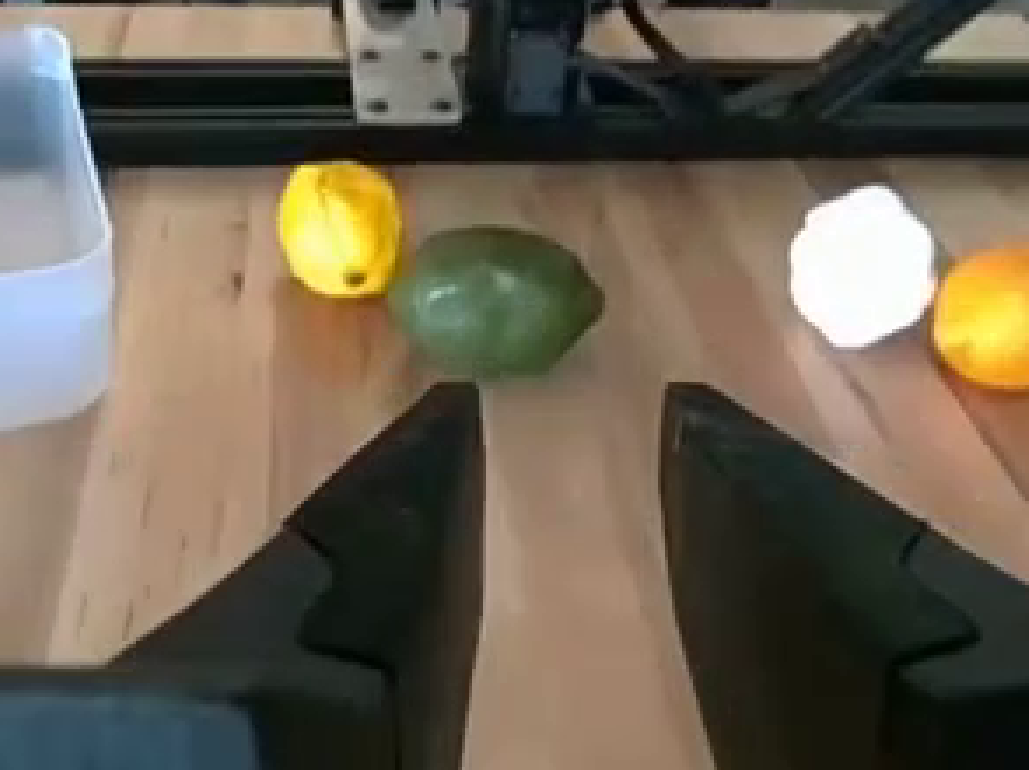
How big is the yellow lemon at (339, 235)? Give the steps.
True size ≈ 5.2 cm
Opposite edges: (339, 162), (339, 295)
Size in the image = 295 - 162 = 133 px
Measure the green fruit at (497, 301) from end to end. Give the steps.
True size ≈ 6.2 cm
Opposite edges: (432, 236), (555, 359)
Size in the image = sqrt((555 - 432)^2 + (359 - 236)^2) = 174 px
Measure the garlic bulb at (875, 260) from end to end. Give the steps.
True size ≈ 5.7 cm
Opposite edges: (792, 298), (933, 235)
Size in the image = sqrt((933 - 792)^2 + (298 - 235)^2) = 154 px
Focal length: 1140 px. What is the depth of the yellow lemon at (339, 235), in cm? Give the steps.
Depth = focal length * true size / size in the image = 1140 * 5.2 / 133 = 44.6 cm
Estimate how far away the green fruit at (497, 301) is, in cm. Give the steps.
Depth = focal length * true size / size in the image = 1140 * 6.2 / 174 = 40.6 cm
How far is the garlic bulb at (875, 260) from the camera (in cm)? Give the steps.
Depth = focal length * true size / size in the image = 1140 * 5.7 / 154 = 42.2 cm
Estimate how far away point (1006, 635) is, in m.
0.06
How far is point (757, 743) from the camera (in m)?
0.08
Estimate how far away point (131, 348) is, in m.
0.42
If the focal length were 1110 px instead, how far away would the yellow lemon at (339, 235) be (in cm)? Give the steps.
Depth = focal length * true size / size in the image = 1110 * 5.2 / 133 = 43.4 cm
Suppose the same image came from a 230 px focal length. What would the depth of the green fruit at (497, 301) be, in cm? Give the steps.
Depth = focal length * true size / size in the image = 230 * 6.2 / 174 = 8.2 cm
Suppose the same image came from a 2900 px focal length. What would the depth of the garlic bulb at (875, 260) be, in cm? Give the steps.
Depth = focal length * true size / size in the image = 2900 * 5.7 / 154 = 107.3 cm
